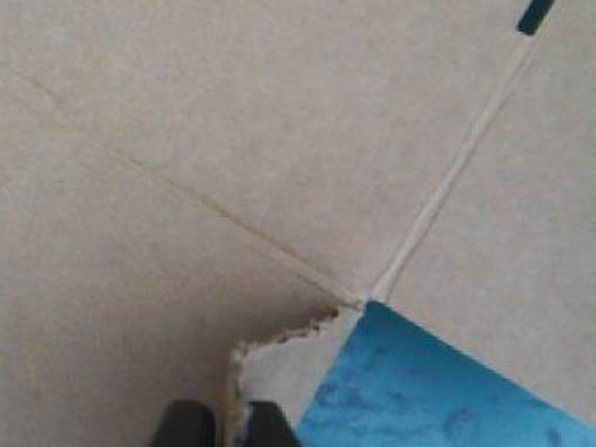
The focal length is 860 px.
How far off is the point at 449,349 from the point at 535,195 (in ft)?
0.187

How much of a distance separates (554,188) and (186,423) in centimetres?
10.5

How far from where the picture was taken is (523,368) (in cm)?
18.0

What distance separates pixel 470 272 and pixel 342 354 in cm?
5.1

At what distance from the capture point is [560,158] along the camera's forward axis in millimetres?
183

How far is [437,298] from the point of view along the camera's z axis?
0.181 metres

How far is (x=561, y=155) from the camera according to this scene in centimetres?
18.3

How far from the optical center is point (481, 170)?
183mm

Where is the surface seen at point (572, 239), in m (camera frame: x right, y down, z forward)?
(0.055, 0.003, 0.182)

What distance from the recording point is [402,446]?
0.717 ft

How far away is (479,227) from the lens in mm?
183

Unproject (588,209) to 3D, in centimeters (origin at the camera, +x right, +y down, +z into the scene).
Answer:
(5.8, -0.3, 18.3)

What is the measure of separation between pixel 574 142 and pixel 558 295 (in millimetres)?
31

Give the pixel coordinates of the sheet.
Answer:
(4, 120)

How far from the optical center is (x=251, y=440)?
0.105 meters
